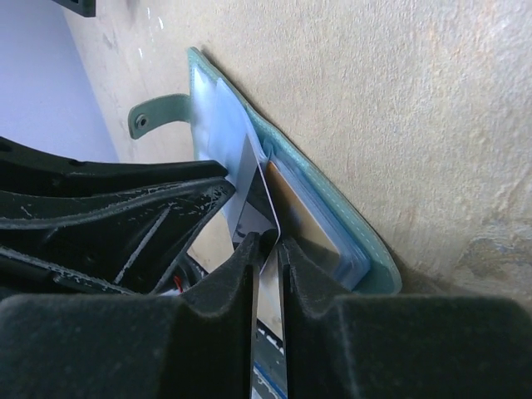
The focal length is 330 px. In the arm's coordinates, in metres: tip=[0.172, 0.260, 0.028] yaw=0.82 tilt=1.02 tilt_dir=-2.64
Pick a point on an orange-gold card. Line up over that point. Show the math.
Orange-gold card: at (301, 218)
Where the gripper would land: (300, 224)
Gap right in the image ≈ 0.013 m
Gap up in the image ≈ 0.017 m
Image right, in the arm's axes = (cos(yaw), sin(yaw)) = (cos(0.82), sin(0.82)) = (0.682, 0.731)
Image up, in the arm's axes = (-sin(yaw), cos(yaw)) = (-0.731, 0.682)
Move = gap right × image right + gap up × image up = 0.013 × (0.682, 0.731) + 0.017 × (-0.731, 0.682) = (-0.004, 0.021) m
New position = tip + move = (0.172, 0.260) + (-0.004, 0.021) = (0.168, 0.281) m
Distance to move = √((-0.004)² + 0.021²) = 0.021 m
Lined up before the move (within 0.02 m)? 0.021 ≥ 0.02, so no
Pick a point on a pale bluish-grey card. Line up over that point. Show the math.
Pale bluish-grey card: at (251, 189)
Where the gripper would land: (300, 224)
Gap right in the image ≈ -0.025 m
Gap up in the image ≈ 0.011 m
Image right, in the arm's axes = (cos(yaw), sin(yaw)) = (cos(0.82), sin(0.82)) = (0.682, 0.731)
Image up, in the arm's axes = (-sin(yaw), cos(yaw)) = (-0.731, 0.682)
Move = gap right × image right + gap up × image up = -0.025 × (0.682, 0.731) + 0.011 × (-0.731, 0.682) = (-0.025, -0.011) m
New position = tip + move = (0.172, 0.260) + (-0.025, -0.011) = (0.147, 0.249) m
Distance to move = √((-0.025)² + (-0.011)²) = 0.027 m
Lined up before the move (within 0.02 m)? 0.027 ≥ 0.02, so no
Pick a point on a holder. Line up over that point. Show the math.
Holder: at (368, 248)
Where the gripper would land: (300, 224)
Gap right in the image ≈ 0.042 m
Gap up in the image ≈ 0.019 m, after correcting for the viewing angle (in raw pixels, the point is below the landing spot)
Image right, in the arm's axes = (cos(yaw), sin(yaw)) = (cos(0.82), sin(0.82)) = (0.682, 0.731)
Image up, in the arm's axes = (-sin(yaw), cos(yaw)) = (-0.731, 0.682)
Move = gap right × image right + gap up × image up = 0.042 × (0.682, 0.731) + 0.019 × (-0.731, 0.682) = (0.015, 0.044) m
New position = tip + move = (0.172, 0.260) + (0.015, 0.044) = (0.187, 0.304) m
Distance to move = √(0.015² + 0.044²) = 0.046 m
Lined up before the move (within 0.02 m)? 0.046 ≥ 0.02, so no
